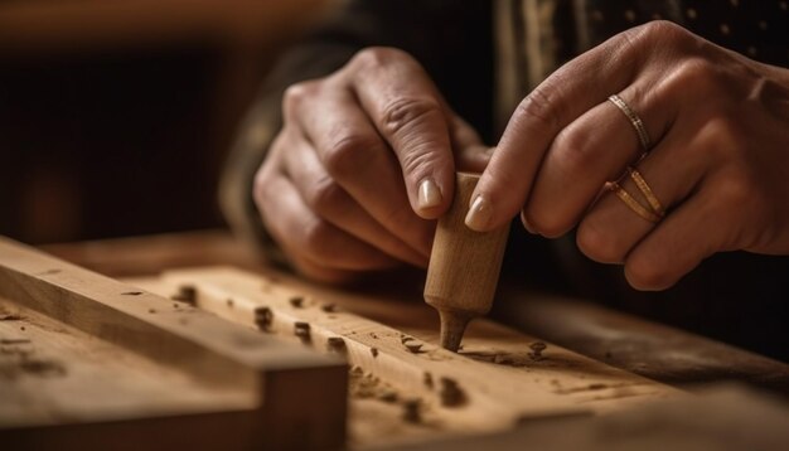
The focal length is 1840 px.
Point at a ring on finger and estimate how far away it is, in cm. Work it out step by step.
Position in the image: (645, 193)
Endpoints: (609, 182), (662, 218)
Size in pixels = sqrt((662 - 609)^2 + (218 - 182)^2) = 64 px
True size: about 2.1 cm
Distance from the camera = focal length * true size / size in pixels = 1840 * 2.1 / 64 = 60.4 cm
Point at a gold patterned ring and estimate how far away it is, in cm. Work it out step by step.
Position in the image: (633, 121)
Endpoints: (614, 95), (650, 148)
Size in pixels = sqrt((650 - 614)^2 + (148 - 95)^2) = 64 px
True size: about 2.1 cm
Distance from the camera = focal length * true size / size in pixels = 1840 * 2.1 / 64 = 60.4 cm
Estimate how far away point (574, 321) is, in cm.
73.3
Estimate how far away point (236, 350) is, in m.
0.521
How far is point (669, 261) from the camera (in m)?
0.603
